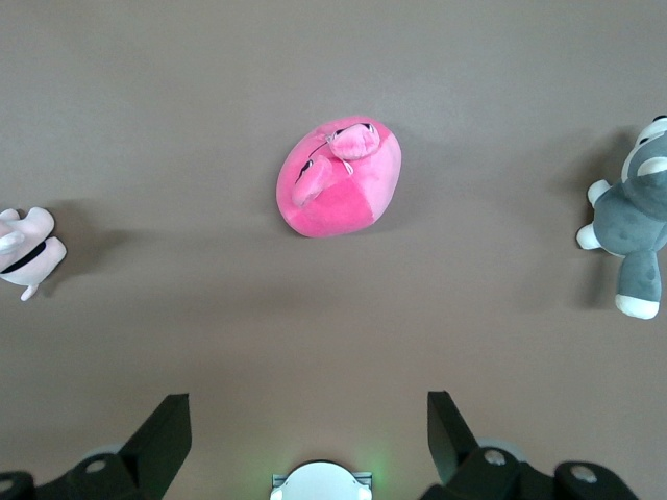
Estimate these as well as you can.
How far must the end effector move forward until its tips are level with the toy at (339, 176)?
0.334 m.
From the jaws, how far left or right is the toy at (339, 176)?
Right: 0.018 m.
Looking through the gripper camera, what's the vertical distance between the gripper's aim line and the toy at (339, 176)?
Up: 0.112 m.
